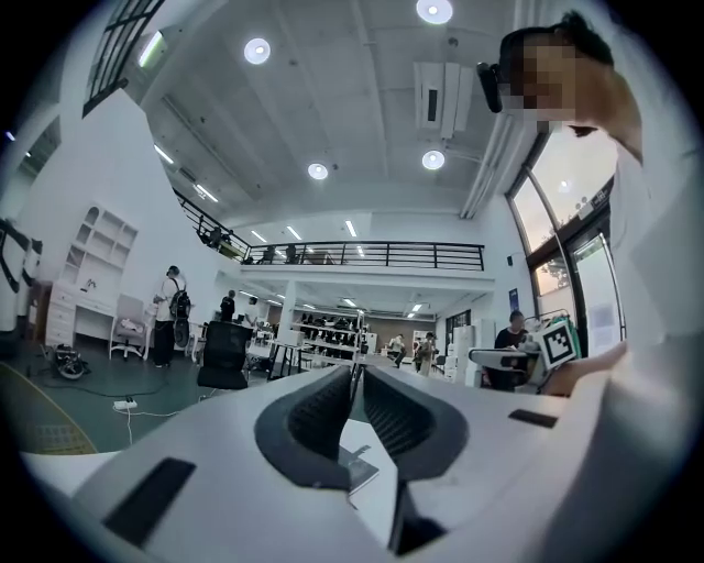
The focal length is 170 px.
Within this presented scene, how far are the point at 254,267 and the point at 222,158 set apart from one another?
14.227ft

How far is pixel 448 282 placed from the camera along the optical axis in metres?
3.738

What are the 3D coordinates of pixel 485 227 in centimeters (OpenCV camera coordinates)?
(384.8, -159.5, 396.5)

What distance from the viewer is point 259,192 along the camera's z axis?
5.919 m

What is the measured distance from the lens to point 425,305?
6.114m

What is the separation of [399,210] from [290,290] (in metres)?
4.133

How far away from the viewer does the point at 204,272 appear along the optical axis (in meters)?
2.842

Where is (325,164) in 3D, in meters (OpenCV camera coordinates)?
(-0.935, -3.806, 4.675)

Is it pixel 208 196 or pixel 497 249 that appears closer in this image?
pixel 497 249

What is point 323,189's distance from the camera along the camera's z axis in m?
5.589

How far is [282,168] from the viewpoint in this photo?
487.4cm

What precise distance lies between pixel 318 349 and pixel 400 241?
13.128 feet

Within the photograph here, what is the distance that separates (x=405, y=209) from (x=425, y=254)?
1.633m

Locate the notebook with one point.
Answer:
(358,467)

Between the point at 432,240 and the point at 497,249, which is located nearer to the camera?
the point at 497,249

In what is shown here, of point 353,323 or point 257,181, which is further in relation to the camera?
point 257,181

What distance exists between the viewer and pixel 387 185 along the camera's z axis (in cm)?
511.2

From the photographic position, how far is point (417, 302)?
5.969 m
